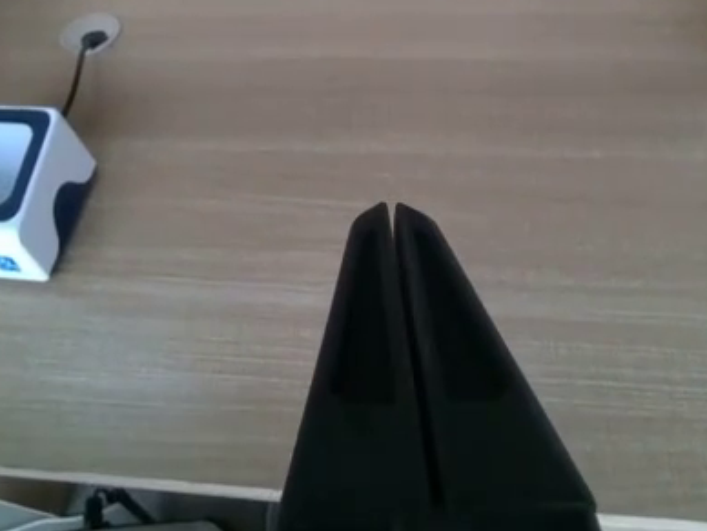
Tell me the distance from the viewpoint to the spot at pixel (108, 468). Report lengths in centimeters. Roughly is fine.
Somewhere near 34 cm.
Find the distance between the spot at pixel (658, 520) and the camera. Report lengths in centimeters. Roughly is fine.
Close to 32 cm.
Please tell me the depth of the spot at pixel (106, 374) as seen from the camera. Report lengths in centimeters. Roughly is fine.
Somewhere near 37 cm.
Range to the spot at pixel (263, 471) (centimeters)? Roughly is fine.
Maybe 34 cm.
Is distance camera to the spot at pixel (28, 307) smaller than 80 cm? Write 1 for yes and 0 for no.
1
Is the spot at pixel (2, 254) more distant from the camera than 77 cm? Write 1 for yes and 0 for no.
0
